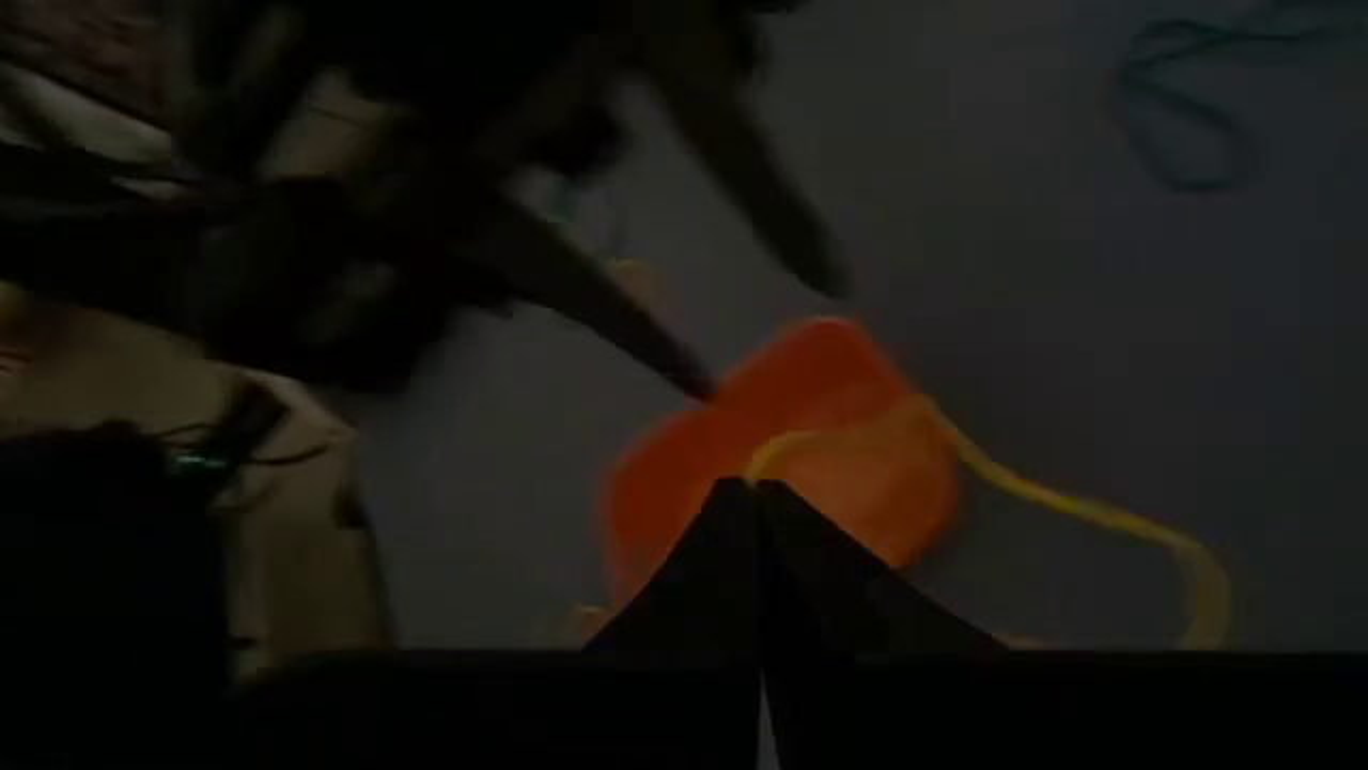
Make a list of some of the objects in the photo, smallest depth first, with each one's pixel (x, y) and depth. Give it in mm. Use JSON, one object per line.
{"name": "yellow string", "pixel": [1206, 584], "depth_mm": 245}
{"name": "orange plastic object", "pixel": [821, 411], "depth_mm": 343}

